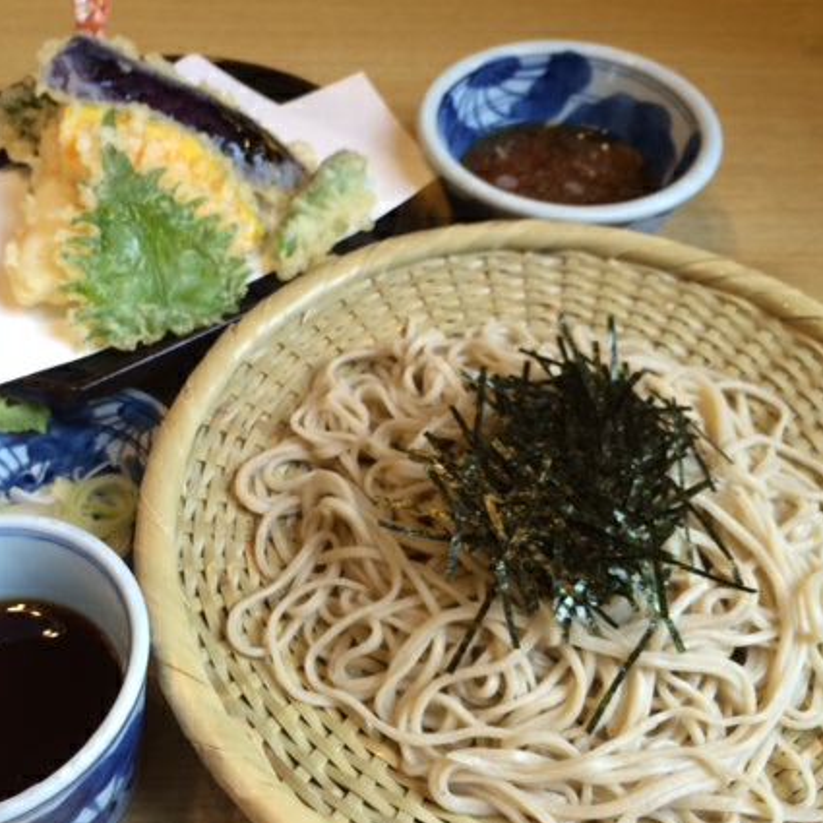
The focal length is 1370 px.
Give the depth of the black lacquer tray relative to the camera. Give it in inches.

16

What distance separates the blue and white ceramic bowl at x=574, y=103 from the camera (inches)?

19

